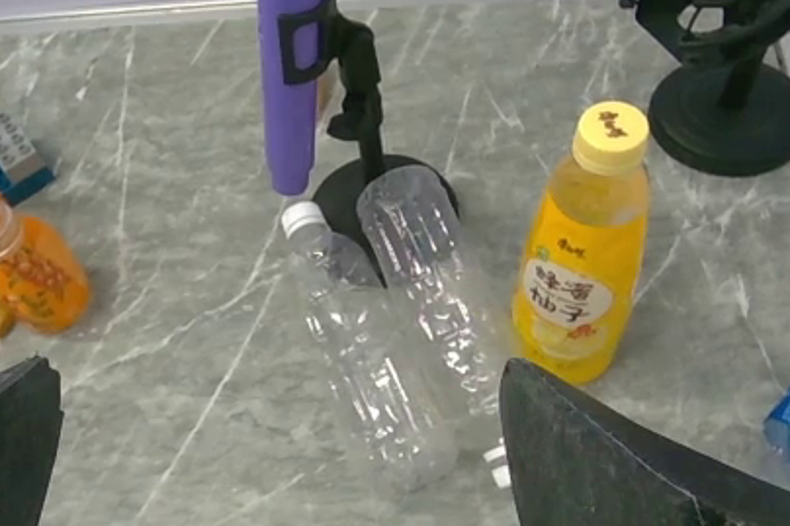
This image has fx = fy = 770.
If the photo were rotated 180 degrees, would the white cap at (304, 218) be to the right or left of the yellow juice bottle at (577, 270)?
Right
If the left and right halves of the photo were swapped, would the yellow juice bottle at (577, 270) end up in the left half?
Yes
